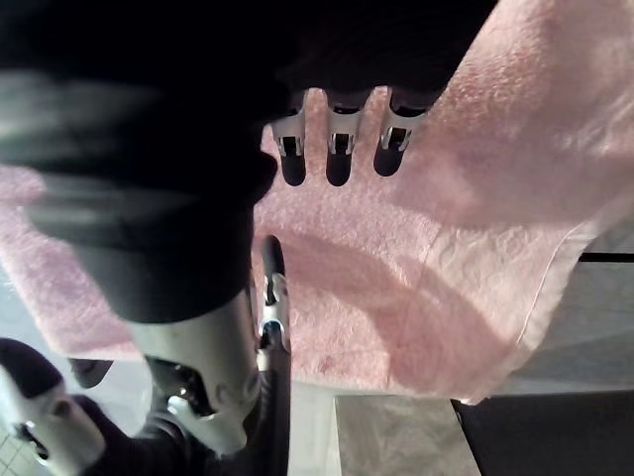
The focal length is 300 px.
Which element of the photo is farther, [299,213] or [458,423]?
[458,423]

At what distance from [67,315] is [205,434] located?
22.5 cm

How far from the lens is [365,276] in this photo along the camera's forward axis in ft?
0.878

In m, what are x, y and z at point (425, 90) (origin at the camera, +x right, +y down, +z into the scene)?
(0.033, -0.045, 0.085)

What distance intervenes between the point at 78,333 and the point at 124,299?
24.6 cm

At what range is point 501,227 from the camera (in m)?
0.241

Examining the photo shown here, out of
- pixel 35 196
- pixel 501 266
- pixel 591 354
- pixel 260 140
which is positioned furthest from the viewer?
pixel 591 354

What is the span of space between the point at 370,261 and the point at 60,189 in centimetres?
23.8

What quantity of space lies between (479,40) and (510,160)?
0.274 feet

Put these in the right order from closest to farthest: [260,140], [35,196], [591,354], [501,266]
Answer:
[260,140], [35,196], [501,266], [591,354]

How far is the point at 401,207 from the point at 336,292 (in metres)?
0.093

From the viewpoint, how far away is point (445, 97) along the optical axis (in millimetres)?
196

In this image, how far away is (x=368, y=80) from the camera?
69 millimetres

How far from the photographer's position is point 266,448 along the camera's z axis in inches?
5.29

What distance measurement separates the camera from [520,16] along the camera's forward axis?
0.183 meters

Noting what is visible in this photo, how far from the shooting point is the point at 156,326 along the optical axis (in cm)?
6.4

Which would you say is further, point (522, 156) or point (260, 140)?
point (522, 156)

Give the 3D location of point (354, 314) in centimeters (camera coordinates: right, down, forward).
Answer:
(4.1, 6.1, 27.6)

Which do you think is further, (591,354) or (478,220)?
(591,354)

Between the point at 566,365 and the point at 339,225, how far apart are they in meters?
0.338

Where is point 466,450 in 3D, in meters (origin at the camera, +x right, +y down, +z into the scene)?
(0.186, 0.240, 0.353)

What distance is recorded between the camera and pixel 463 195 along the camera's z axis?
234mm

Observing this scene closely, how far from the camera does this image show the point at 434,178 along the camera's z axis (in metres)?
0.233
